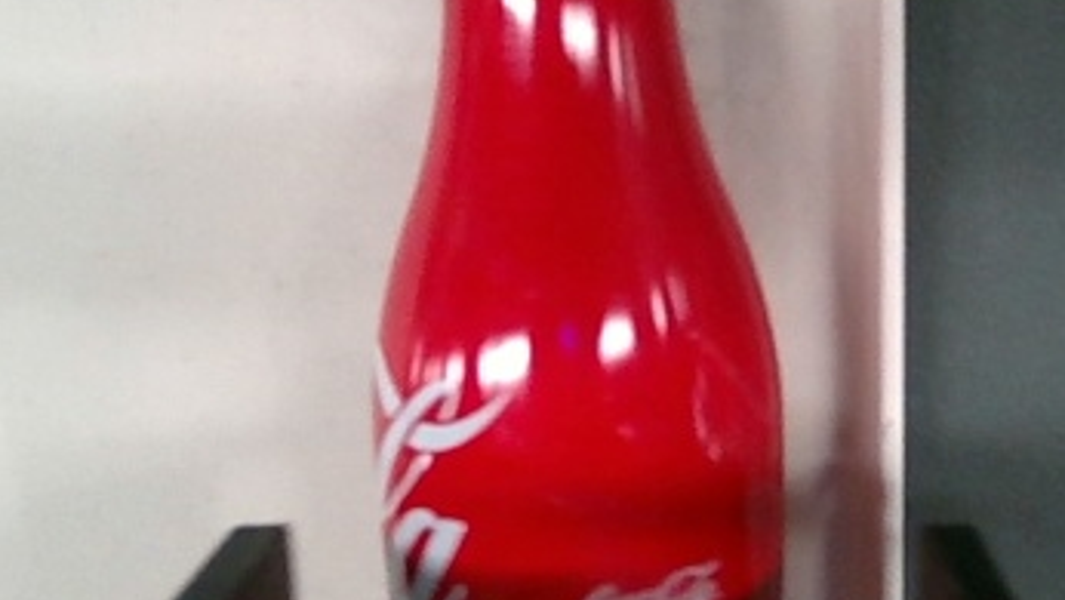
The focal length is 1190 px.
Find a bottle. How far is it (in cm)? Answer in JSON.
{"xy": [574, 383], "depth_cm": 14.0}
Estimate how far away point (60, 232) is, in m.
0.187
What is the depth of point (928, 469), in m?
0.187
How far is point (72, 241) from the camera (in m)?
0.187
